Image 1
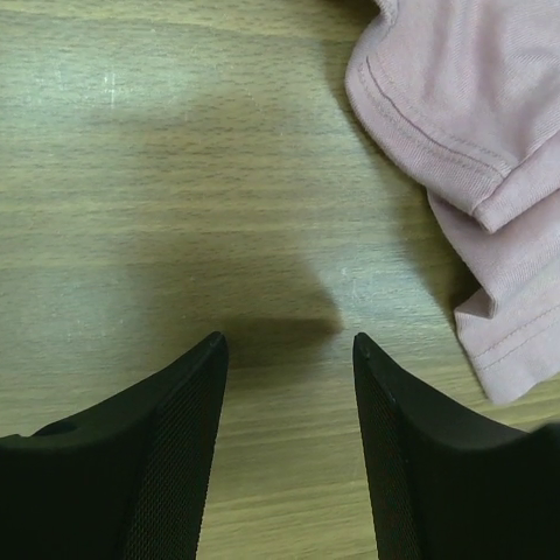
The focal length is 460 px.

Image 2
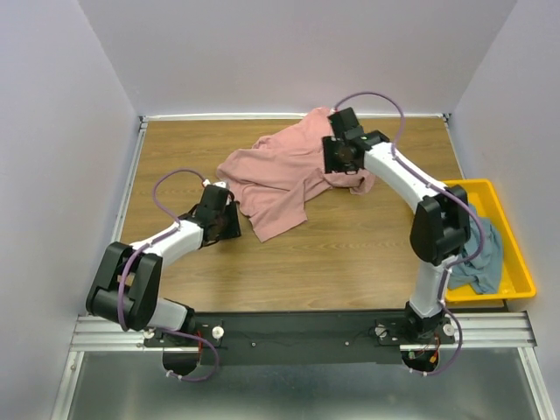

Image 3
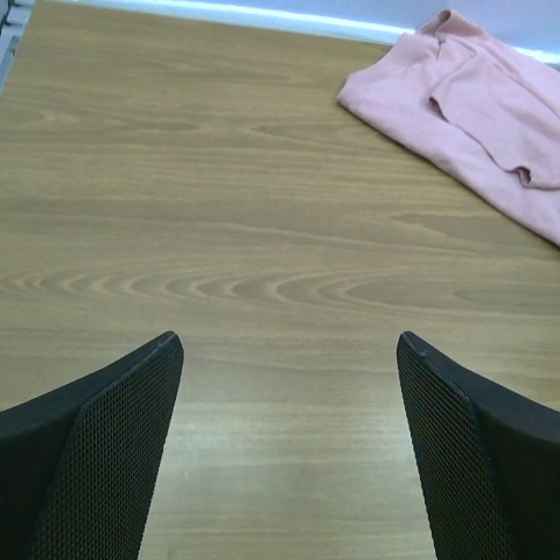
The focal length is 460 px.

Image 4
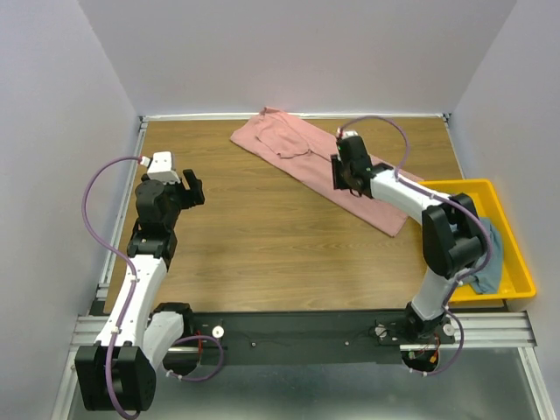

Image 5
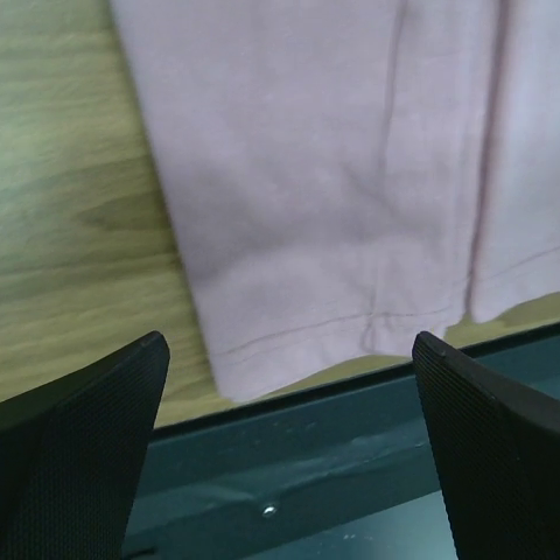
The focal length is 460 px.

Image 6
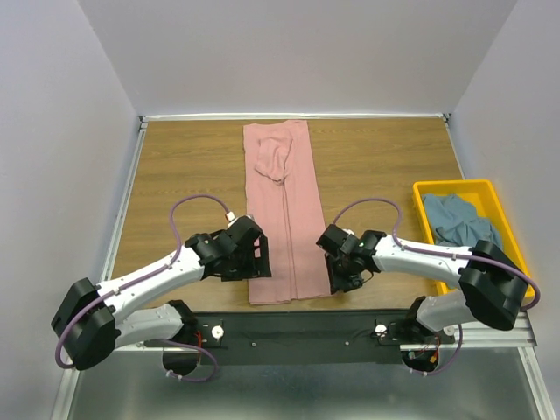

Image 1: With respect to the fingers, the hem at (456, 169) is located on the right.
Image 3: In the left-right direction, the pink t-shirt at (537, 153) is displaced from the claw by 24.5 centimetres right.
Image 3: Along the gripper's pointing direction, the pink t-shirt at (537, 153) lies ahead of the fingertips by 32.4 centimetres.
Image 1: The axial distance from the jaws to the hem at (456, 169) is 2.8 centimetres.
